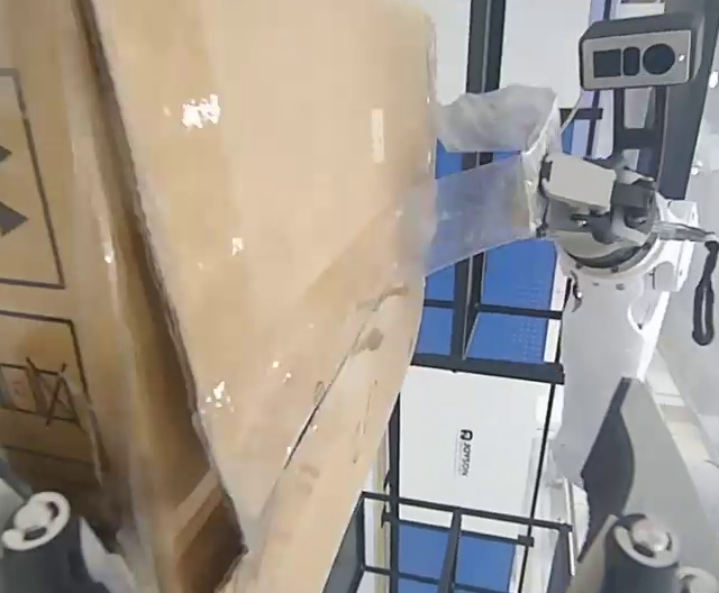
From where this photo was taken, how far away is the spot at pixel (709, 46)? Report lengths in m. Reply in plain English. The spot at pixel (709, 46) sits about 0.81 m away.
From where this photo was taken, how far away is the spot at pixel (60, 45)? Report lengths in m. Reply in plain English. The spot at pixel (60, 45) sits about 0.07 m away.
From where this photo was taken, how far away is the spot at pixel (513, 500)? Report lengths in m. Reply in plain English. The spot at pixel (513, 500) sits about 3.46 m away.
